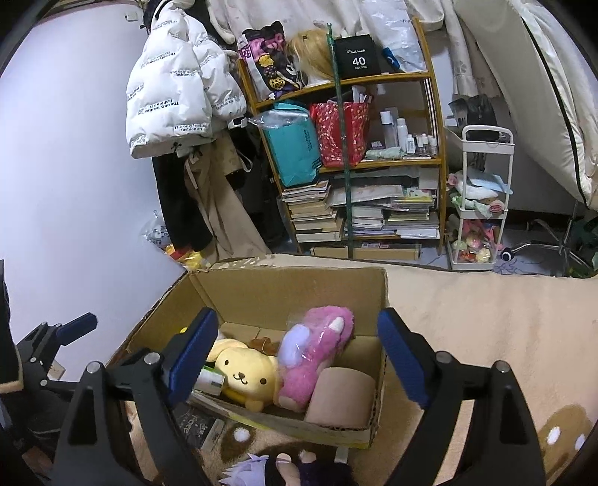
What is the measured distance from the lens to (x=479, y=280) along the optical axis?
0.27 metres

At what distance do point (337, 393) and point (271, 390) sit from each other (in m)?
0.09

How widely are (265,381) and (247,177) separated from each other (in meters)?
0.95

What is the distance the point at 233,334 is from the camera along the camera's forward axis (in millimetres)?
312

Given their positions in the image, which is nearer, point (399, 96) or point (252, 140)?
point (399, 96)

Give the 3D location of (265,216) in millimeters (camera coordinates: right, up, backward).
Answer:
(-155, 152, -1099)

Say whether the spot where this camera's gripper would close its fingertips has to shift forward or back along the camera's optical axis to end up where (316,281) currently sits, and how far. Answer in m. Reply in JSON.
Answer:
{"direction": "forward", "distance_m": 0.101}

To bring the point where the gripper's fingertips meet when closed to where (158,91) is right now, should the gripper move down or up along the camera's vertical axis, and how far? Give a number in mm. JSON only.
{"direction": "up", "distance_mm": 517}

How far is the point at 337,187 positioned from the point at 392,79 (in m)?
0.50

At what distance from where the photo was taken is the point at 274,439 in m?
0.18

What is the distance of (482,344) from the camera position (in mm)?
192

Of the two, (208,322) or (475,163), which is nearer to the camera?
(208,322)

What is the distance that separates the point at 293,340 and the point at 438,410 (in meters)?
0.17

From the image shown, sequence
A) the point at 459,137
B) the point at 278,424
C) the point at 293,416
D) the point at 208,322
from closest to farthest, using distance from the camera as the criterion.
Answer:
the point at 208,322 < the point at 278,424 < the point at 293,416 < the point at 459,137

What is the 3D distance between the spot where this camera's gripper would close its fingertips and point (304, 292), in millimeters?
116

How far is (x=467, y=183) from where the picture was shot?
0.61m

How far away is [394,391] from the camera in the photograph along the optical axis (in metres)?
0.19

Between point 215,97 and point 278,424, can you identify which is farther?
point 215,97

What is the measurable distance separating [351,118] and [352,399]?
806 mm

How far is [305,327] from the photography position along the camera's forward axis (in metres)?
0.22

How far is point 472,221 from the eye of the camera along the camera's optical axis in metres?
0.83

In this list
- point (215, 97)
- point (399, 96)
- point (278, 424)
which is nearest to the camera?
point (278, 424)

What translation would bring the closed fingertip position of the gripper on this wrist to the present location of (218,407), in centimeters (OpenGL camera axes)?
(-6.8, -9.8, -2.3)

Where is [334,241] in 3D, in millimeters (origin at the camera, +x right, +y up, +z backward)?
(164, 30, -1032)

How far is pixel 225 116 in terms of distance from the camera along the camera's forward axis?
0.71 meters

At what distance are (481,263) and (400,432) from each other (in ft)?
2.76

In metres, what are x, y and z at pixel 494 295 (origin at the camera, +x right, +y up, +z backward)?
(0.283, -0.068, -0.237)
